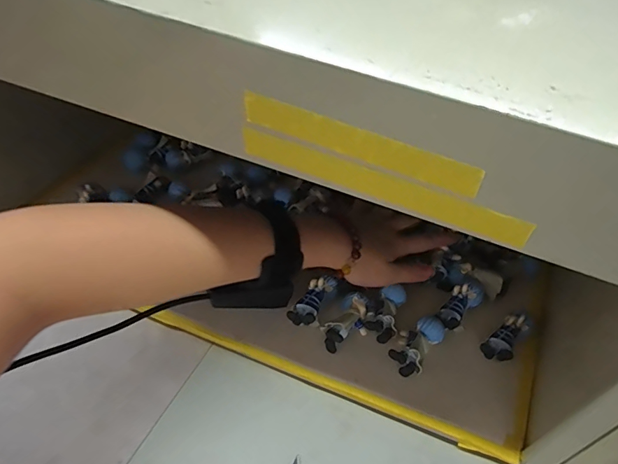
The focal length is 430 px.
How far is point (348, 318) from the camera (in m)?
0.377
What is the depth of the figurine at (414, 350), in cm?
38.4
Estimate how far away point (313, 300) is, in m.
0.394
